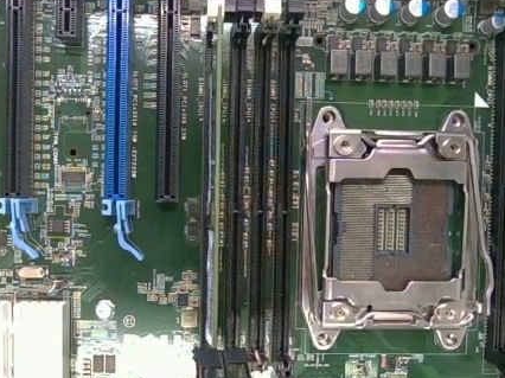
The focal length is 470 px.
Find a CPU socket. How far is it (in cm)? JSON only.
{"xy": [395, 252], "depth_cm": 19.8}
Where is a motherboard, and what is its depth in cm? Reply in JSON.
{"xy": [128, 149], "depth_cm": 19.2}
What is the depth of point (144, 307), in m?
0.198
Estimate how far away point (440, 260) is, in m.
0.199
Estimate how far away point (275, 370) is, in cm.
19.3
